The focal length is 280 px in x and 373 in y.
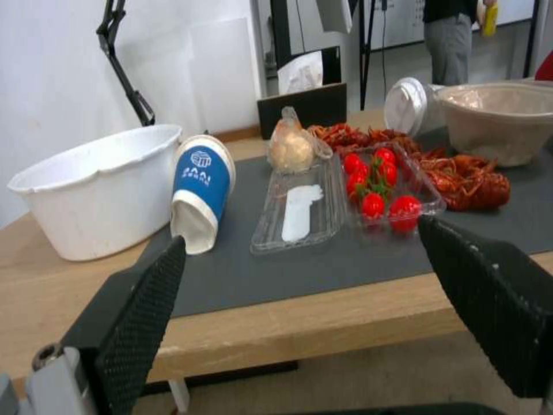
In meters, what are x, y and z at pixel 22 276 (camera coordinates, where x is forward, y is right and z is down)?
(0.400, -0.363, 0.072)

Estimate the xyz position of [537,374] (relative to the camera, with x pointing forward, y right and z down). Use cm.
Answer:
(7.0, 6.5, 3.1)

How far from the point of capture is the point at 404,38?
7.282ft

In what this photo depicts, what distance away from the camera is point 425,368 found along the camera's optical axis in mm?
1017

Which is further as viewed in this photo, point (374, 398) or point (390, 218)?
point (374, 398)

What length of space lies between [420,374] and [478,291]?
1.111 meters

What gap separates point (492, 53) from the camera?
245.8 cm

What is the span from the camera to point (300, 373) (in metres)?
1.076

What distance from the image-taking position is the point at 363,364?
3.497 ft

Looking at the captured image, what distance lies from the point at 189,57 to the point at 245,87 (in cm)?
17.1

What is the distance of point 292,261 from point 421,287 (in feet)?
0.412

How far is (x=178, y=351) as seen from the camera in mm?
244

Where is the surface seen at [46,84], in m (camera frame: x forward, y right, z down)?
(0.810, -0.666, -0.274)

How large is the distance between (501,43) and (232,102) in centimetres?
279.4

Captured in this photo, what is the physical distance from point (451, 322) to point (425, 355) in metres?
0.994

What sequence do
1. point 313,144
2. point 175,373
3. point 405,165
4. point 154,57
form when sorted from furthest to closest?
point 154,57, point 313,144, point 405,165, point 175,373

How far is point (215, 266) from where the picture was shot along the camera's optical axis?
0.325 m

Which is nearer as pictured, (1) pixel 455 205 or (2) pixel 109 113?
(1) pixel 455 205

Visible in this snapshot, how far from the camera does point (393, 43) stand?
226.3 centimetres

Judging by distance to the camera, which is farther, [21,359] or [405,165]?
[405,165]

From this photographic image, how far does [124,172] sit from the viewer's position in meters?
0.356

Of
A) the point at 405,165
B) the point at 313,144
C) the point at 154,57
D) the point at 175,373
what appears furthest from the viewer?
the point at 154,57

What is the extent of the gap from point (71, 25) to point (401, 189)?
0.899 metres
